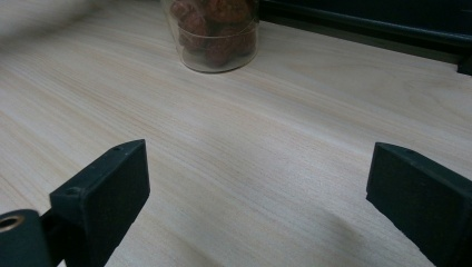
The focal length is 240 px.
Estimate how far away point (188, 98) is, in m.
0.17
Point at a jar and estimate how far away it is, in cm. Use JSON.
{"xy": [214, 25], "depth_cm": 15.7}
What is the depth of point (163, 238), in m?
0.11
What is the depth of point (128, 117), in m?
0.16
